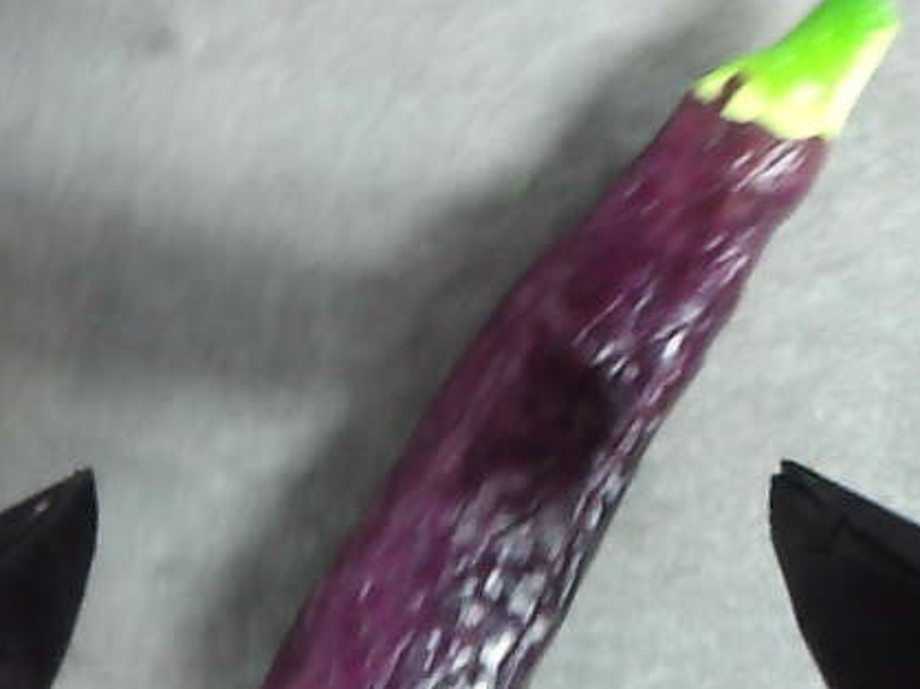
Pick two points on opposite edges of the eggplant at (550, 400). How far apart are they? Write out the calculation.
Actual size ≈ 3.3 cm
Edge pixels: (466, 354), (643, 451)
Size in the image = sqrt((643 - 466)^2 + (451 - 354)^2) = 202 px
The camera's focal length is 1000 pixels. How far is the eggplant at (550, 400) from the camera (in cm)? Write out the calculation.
Distance = focal length * actual size / size in the image = 1000 * 3.3 / 202 = 16.3 cm
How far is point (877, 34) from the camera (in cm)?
16.4
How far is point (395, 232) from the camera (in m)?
0.190
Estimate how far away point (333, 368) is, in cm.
19.1
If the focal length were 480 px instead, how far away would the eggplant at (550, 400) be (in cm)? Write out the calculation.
Distance = focal length * actual size / size in the image = 480 * 3.3 / 202 = 7.8 cm
